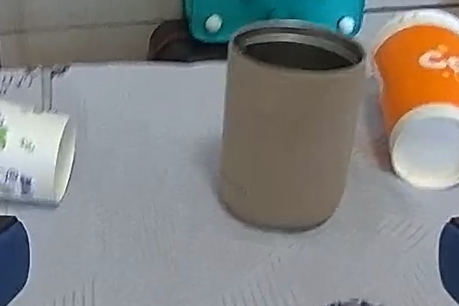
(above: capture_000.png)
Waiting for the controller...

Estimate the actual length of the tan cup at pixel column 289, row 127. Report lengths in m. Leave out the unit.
0.117

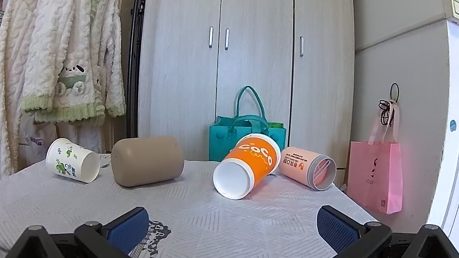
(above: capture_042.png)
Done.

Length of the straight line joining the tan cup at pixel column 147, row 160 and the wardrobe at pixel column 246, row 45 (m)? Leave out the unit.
0.899

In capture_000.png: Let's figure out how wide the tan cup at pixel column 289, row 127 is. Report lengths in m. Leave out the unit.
0.072

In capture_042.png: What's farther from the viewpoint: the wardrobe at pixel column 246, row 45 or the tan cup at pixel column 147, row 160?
wardrobe

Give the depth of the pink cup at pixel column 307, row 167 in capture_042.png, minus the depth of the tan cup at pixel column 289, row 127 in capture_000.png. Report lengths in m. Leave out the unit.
0.098

